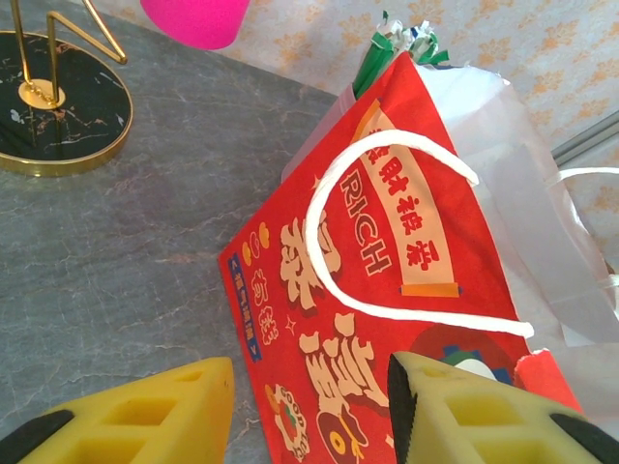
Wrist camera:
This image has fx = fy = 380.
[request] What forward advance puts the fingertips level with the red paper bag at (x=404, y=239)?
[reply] Still 0.098 m.
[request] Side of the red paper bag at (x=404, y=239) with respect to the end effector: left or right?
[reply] The answer is right.
